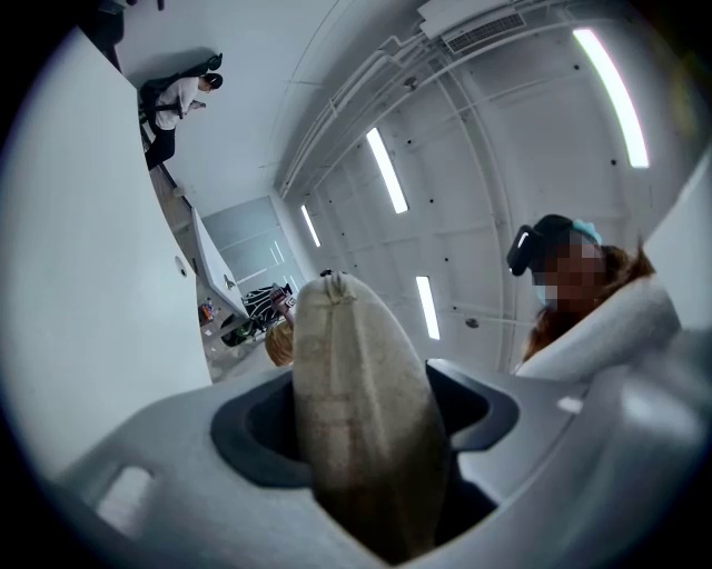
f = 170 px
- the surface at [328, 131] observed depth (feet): 8.5
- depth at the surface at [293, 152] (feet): 10.6
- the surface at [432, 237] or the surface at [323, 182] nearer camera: surface at [432, 237]
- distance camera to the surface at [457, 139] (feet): 5.5
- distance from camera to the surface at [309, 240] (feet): 17.1
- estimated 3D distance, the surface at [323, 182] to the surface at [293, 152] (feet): 4.0
